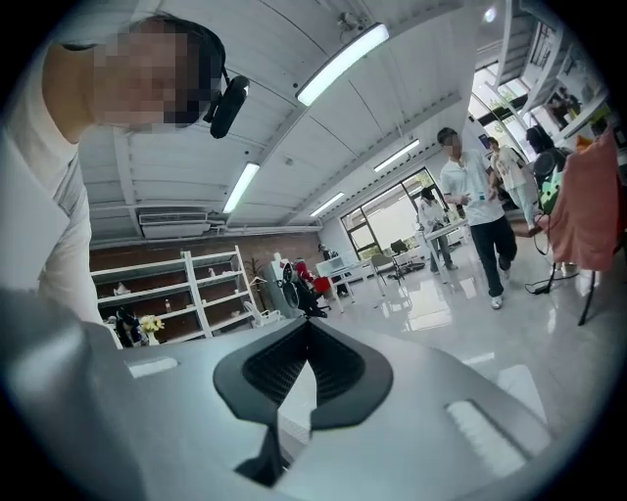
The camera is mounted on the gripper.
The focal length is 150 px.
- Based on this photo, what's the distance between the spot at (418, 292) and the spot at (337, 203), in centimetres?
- about 382.1 cm
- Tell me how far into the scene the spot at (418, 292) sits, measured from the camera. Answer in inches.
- about 77.8 in
